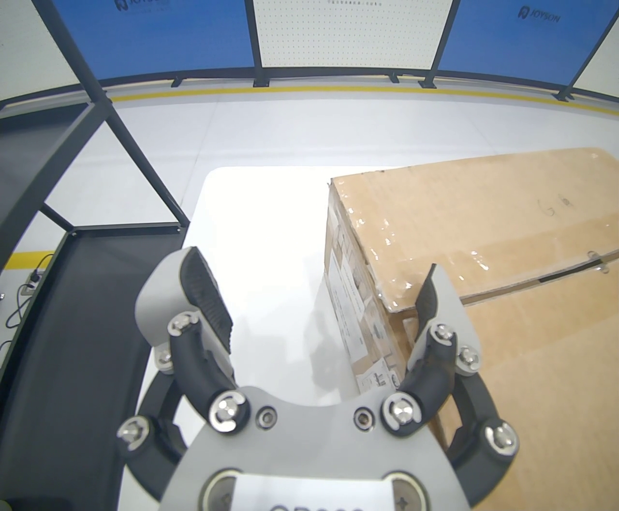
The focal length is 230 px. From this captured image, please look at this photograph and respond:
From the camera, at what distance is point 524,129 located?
1.68 meters

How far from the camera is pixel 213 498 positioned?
0.05 m

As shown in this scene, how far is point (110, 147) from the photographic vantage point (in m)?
1.46

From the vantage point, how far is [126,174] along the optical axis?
132.0 centimetres

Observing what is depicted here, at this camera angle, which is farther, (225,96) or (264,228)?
(225,96)

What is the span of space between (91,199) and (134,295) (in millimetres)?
1108

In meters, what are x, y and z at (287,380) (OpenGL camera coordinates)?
(-0.029, -0.139, -0.255)

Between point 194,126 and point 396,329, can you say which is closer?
point 396,329

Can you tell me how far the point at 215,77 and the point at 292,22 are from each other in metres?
0.76

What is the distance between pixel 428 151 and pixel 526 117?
1.16 m

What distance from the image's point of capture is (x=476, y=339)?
8.7cm

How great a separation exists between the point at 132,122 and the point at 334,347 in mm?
2221

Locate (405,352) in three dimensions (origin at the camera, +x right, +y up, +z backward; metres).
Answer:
(0.049, -0.051, -0.121)

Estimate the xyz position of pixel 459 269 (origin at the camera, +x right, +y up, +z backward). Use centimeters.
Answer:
(8.6, -0.8, -13.6)

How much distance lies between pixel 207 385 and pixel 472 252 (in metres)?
0.16

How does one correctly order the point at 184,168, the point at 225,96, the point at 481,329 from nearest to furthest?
the point at 481,329 < the point at 184,168 < the point at 225,96

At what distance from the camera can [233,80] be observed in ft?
6.42

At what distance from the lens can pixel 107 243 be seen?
63.3 centimetres

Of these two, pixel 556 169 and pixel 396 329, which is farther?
pixel 556 169

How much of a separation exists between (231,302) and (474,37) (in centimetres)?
267.2

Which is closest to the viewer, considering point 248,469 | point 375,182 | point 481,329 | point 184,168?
point 248,469

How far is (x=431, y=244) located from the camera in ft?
0.48

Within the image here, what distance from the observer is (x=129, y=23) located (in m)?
1.50
